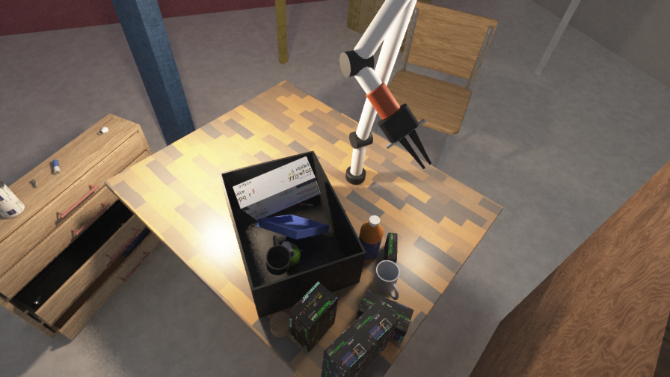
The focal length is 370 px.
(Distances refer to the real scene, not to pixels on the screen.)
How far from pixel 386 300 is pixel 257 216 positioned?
426mm

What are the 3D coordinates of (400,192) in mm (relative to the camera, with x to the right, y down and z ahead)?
(233, 15, 1331)

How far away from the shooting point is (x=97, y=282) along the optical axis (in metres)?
1.70

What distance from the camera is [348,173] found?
1328 millimetres

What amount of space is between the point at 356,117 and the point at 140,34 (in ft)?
4.63

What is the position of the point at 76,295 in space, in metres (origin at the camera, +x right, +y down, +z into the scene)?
(-0.985, 0.406, 1.425)

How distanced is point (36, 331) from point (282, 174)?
4.638ft

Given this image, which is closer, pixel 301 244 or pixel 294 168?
pixel 294 168

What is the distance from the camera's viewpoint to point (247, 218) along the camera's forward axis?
3.997ft

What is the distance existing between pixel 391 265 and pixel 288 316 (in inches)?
12.51

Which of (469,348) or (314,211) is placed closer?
(314,211)

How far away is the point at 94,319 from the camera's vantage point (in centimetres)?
161.1

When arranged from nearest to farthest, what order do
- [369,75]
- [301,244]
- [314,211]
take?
[369,75]
[301,244]
[314,211]

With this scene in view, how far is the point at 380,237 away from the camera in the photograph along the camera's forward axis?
1.05 m

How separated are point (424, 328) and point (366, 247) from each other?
0.81m

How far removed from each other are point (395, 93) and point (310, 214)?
1.07 metres

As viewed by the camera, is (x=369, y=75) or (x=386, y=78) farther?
(x=386, y=78)

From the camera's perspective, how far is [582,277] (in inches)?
37.92

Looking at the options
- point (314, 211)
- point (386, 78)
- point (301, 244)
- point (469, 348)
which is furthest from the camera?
point (469, 348)

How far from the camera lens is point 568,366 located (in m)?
0.68

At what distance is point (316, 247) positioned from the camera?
1161 millimetres

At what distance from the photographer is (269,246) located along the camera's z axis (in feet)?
3.79

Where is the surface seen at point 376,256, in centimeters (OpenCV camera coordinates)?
(12.7, 20.9, 114.4)
